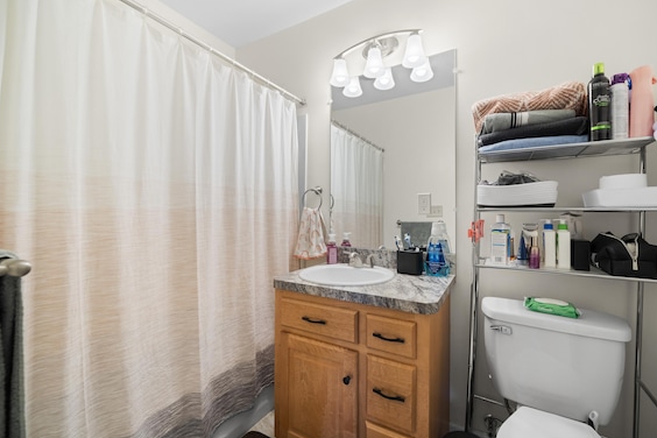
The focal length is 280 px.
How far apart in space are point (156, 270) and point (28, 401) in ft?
1.59

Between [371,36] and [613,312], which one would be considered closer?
[613,312]

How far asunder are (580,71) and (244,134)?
5.32ft

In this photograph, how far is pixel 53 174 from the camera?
0.94 metres

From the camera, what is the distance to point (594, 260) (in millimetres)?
995

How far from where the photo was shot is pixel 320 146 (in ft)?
6.21

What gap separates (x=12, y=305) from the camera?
0.54m

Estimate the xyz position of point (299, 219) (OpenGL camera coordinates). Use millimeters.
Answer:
(-187, 0, -1932)

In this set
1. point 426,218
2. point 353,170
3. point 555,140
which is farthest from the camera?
point 353,170

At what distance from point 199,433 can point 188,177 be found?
118 cm

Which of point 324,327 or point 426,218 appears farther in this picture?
point 426,218

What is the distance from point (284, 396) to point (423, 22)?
208cm

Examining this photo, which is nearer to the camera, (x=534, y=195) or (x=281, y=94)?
(x=534, y=195)

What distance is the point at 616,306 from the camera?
1085mm

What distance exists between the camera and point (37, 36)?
2.95 feet

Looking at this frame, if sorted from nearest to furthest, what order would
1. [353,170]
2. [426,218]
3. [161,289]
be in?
[161,289] → [426,218] → [353,170]

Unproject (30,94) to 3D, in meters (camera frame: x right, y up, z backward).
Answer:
(-0.89, 0.37, -0.88)

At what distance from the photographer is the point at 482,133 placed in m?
1.11

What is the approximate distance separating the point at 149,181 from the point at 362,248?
3.73 feet

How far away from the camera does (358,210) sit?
1.75 meters

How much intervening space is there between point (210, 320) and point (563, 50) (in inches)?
80.7

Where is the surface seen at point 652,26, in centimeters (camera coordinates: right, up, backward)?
(128, 76, -100)

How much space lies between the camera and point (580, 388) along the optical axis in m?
0.96
